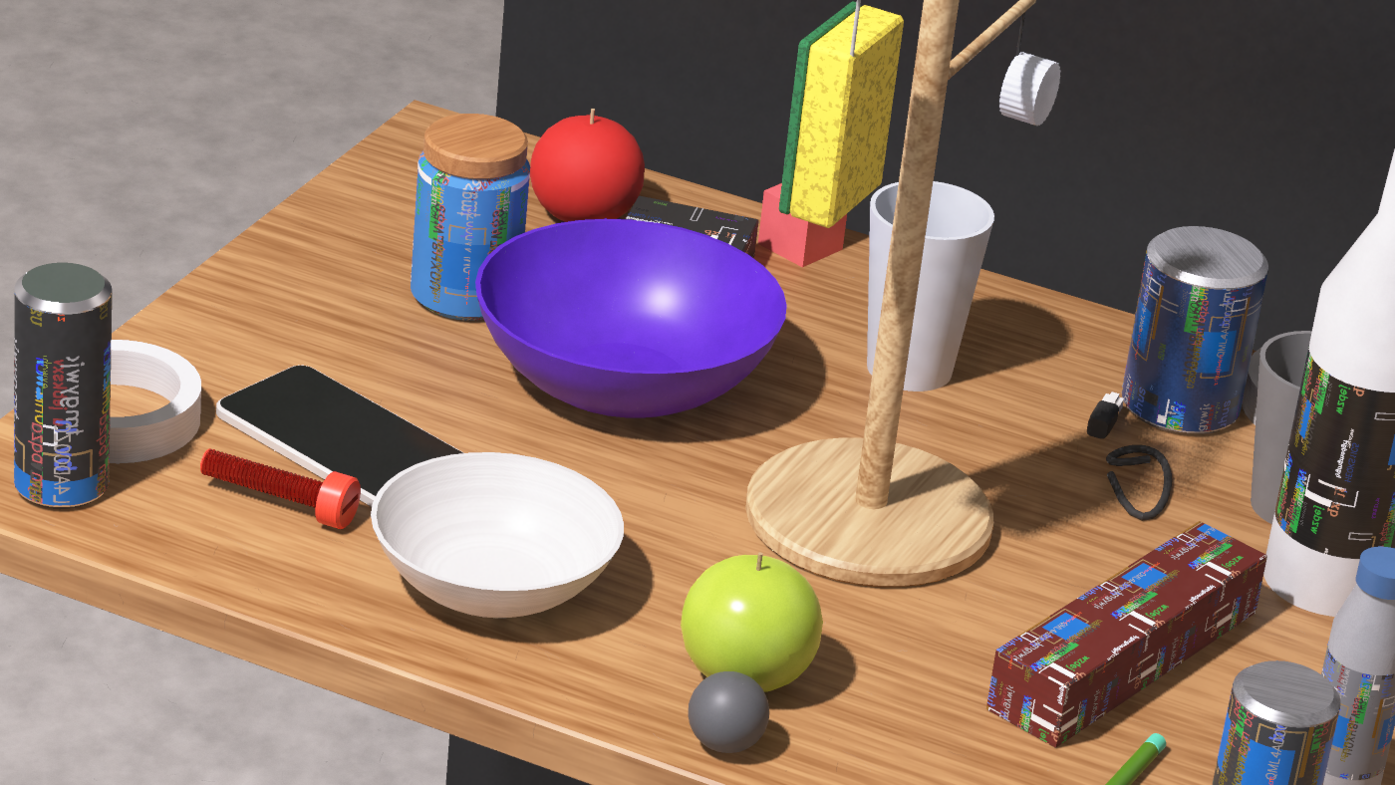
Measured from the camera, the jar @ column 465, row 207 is 7 ft away.
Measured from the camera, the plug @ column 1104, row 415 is 7 ft away.
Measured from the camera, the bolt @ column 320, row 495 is 7 ft away.
